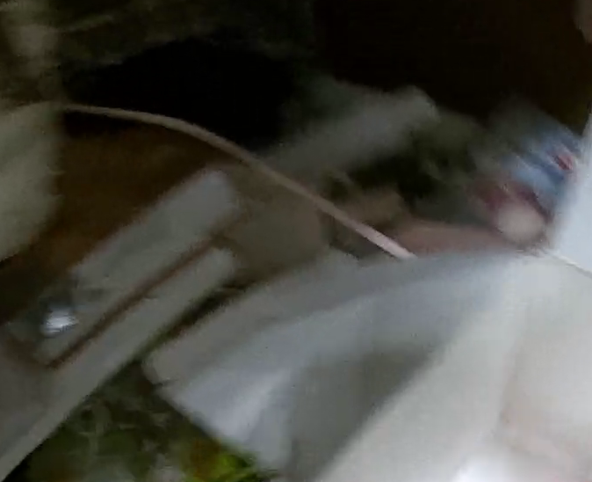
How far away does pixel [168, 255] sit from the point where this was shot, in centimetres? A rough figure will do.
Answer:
32 centimetres
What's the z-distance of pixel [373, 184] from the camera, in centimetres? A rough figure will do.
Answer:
45 centimetres
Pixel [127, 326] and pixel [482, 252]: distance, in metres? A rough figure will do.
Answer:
0.20 metres
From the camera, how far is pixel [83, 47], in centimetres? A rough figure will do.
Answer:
55 centimetres
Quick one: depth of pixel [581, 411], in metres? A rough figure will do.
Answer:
0.25 metres
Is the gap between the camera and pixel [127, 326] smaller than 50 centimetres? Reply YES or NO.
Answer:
YES
